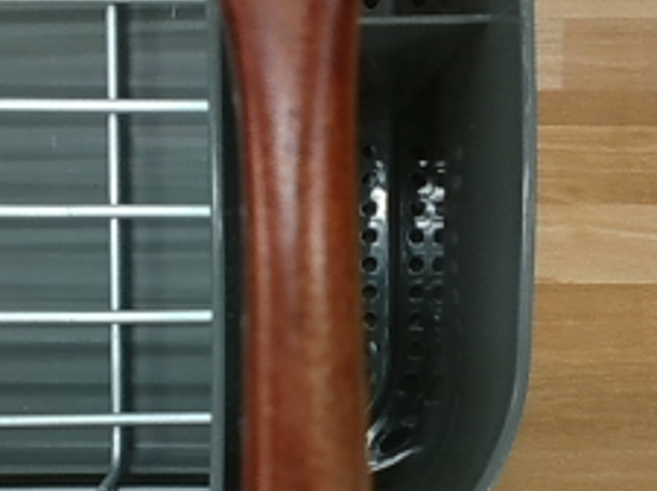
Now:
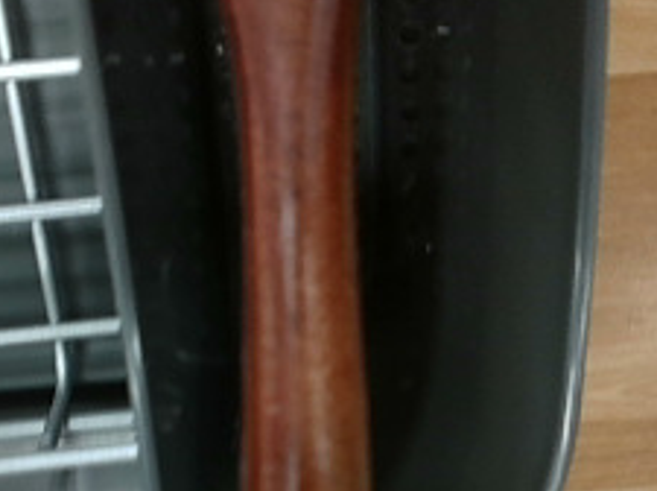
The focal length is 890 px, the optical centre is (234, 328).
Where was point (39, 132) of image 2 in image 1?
[127, 264]
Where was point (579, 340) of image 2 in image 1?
[524, 302]
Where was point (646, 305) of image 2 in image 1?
[624, 484]
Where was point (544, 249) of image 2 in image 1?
[501, 255]
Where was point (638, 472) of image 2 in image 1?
out of view
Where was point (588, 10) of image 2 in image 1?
[520, 83]
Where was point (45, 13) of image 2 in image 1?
[146, 177]
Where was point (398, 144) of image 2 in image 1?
[406, 283]
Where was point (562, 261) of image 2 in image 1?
[511, 251]
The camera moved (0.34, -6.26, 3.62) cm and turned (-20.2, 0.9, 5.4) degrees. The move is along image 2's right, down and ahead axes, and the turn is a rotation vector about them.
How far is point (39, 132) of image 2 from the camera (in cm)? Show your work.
Match in image 1: (127, 264)
Lens distortion: small
Corrected for the turn = (127, 264) rotated by (20.2, -0.9, -5.4) degrees = (80, -61)
Disparity in y = -61 - 132 = -193 px
Pixels from centre = -61 - 328 = -389 px
Depth = (focal length · move down - pixels from centre · move ahead) / disparity = (890 · (-6.26) - (-389) · 3.62) / (-193) = (-5571.4 - (-1408.18)) / (-193) = -4163.22 / (-193) = 21.6 cm
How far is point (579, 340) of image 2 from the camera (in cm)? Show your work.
Match in image 1: (524, 302)
Lens distortion: small
Corrected for the turn = (524, 302) rotated by (20.2, -0.9, -5.4) degrees = (512, -58)
Disparity in y = -58 - 340 = -398 px
Pixels from centre = -58 - 328 = -386 px
Depth = (focal length · move down - pixels from centre · move ahead) / disparity = (890 · (-6.26) - (-386) · 3.62) / (-398) = (-5571.4 - (-1397.32)) / (-398) = -4174.08 / (-398) = 10.5 cm
